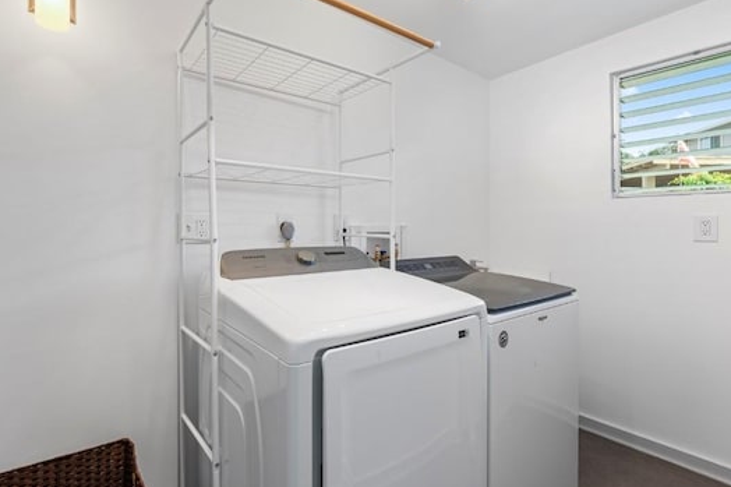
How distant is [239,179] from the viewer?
155 cm

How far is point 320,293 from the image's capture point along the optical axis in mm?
1162

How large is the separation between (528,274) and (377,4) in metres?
1.96

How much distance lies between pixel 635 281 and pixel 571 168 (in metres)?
0.76

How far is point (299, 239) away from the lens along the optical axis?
5.72ft

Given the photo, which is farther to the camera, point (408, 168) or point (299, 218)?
point (408, 168)

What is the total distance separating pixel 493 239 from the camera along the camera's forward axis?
281cm

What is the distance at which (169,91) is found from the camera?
138 centimetres

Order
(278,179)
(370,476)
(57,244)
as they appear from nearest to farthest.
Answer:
(370,476) → (57,244) → (278,179)

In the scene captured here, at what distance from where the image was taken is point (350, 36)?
1.89m

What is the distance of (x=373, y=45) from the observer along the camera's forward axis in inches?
78.3

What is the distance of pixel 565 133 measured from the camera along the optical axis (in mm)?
2402

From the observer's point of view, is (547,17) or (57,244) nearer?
(57,244)

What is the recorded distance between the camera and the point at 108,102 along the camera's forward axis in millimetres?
1260

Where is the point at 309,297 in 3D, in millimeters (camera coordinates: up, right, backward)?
(-159, -171, -1108)

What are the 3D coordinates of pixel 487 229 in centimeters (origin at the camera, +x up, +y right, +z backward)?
(11, 92, -281)

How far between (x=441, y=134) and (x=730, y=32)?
1.44 meters

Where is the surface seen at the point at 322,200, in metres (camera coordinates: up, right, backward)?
(0.22, -0.21, -1.81)

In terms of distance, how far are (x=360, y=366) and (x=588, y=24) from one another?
2268 millimetres

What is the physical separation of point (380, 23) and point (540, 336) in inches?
50.8

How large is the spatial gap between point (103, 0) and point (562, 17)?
2144 mm

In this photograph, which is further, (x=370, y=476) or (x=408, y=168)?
(x=408, y=168)

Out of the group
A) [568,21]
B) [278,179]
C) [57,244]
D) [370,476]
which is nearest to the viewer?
[370,476]
